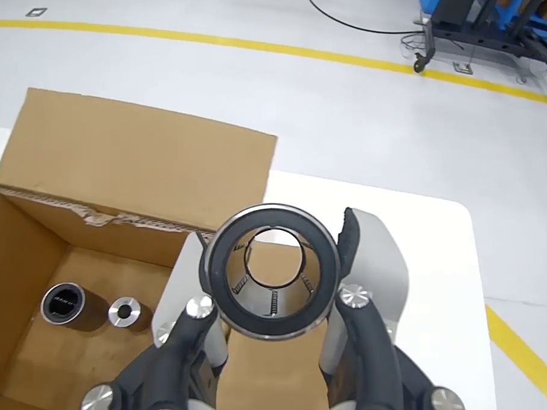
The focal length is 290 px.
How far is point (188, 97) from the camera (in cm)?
148.7
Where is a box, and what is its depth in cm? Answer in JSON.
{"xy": [96, 195], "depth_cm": 29.8}
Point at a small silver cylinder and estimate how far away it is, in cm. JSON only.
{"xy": [126, 313], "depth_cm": 36.4}
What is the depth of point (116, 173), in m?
0.302
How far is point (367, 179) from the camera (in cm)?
132.0
